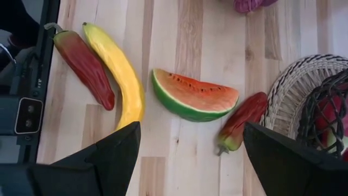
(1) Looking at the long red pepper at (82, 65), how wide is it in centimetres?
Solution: ~3.7 cm
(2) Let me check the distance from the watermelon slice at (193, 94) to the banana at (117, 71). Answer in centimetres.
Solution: ~11.6 cm
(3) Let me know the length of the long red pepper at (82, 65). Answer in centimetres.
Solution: ~15.5 cm
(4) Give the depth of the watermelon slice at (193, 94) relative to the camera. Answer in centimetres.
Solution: ~26.8 cm
